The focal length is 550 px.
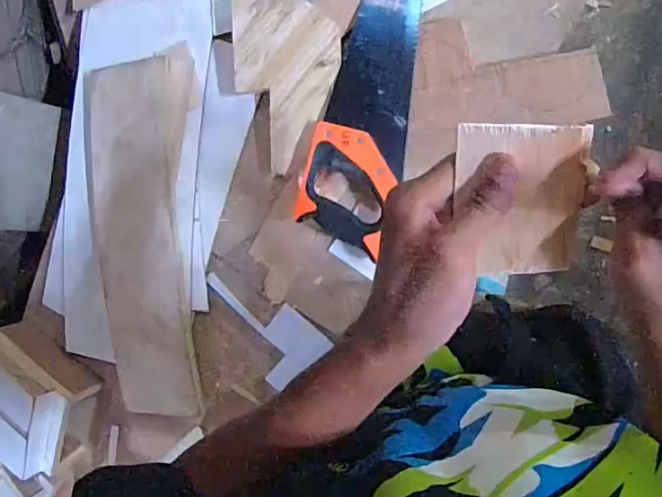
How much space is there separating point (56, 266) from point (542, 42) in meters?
0.73

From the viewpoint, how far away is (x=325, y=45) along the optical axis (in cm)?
62.6

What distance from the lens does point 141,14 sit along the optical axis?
691mm

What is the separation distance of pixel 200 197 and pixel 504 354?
1.450ft

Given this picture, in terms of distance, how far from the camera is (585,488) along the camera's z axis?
0.27 meters

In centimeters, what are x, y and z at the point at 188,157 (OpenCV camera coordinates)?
(-18.6, -11.2, 68.7)

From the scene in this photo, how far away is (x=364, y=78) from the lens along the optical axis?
0.64 m

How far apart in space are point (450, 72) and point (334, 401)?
445 millimetres

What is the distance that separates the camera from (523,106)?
598 millimetres

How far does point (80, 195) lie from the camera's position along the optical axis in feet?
2.37

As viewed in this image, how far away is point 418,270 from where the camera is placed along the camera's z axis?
263mm

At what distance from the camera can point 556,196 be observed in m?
0.27

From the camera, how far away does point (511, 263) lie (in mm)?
300

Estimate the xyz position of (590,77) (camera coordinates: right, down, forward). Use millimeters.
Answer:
(300, -201, 575)

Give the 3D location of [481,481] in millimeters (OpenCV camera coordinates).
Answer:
(79, 132, 282)

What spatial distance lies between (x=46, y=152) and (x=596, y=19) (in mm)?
1317
